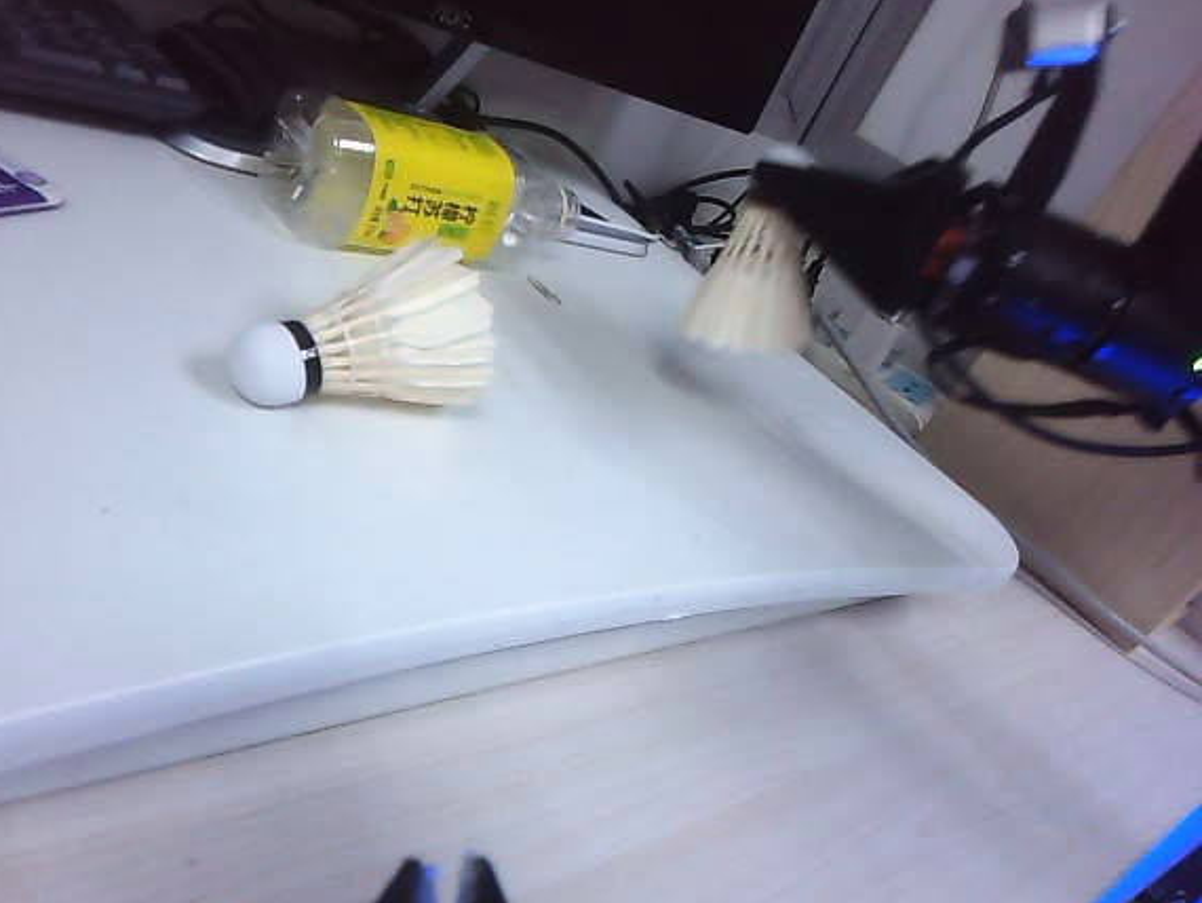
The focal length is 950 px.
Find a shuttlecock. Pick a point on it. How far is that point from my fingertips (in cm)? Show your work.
Where the fingertips would meet: at (451, 886), depth: about 9.5 cm
Shuttlecock: at (403, 336), depth: about 32.8 cm
Ahead = object depth - fingertip depth = 32.8 - 9.5 = 23.3 cm
Right of the fingertips: about -3.9 cm
Down from the fingertips: about -9.5 cm
Total distance = sqrt(ahead^2 + right^2 + down^2) = sqrt(23.3^2 + (-3.9)^2 + (-9.5)^2) = 25.5 cm
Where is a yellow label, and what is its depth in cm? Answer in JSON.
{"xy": [439, 184], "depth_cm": 45.1}
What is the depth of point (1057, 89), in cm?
37.8
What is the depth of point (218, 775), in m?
0.27
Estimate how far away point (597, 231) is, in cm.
63.7
